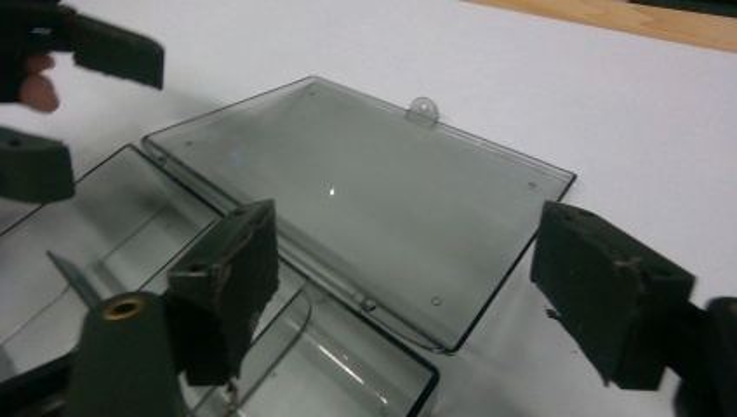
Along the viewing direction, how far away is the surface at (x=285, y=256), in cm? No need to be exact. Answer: 13 centimetres.
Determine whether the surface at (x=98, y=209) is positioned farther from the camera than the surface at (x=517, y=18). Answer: No.
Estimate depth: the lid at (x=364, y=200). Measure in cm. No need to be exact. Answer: 20 centimetres.
